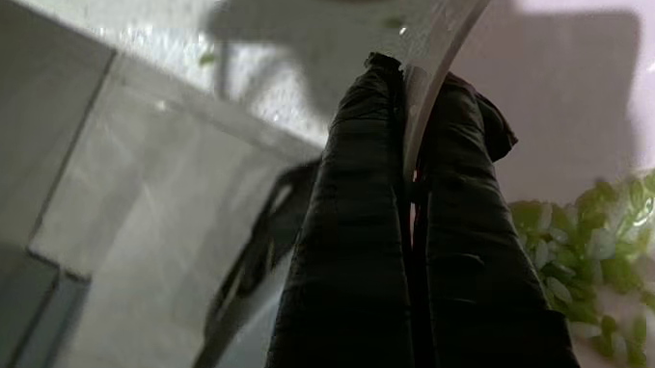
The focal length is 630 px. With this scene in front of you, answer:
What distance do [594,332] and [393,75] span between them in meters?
0.08

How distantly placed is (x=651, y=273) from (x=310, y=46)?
0.18 m

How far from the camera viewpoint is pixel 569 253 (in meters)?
0.17

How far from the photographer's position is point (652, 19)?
0.15m

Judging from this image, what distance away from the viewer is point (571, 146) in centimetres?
16.5

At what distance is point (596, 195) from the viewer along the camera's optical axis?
6.60 inches

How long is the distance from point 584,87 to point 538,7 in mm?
25

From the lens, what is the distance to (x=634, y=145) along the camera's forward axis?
16.5 centimetres

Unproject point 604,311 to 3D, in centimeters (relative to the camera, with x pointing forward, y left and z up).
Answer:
(16.0, -7.0, -3.2)

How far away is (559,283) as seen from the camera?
0.535 ft

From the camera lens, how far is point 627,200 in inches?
6.56

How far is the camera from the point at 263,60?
0.946 feet

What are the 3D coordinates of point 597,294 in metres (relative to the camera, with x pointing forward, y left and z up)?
(0.162, -0.069, -0.028)

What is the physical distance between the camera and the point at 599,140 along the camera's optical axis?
16.4 centimetres

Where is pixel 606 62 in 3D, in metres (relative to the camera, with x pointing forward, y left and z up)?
(0.156, -0.071, 0.031)
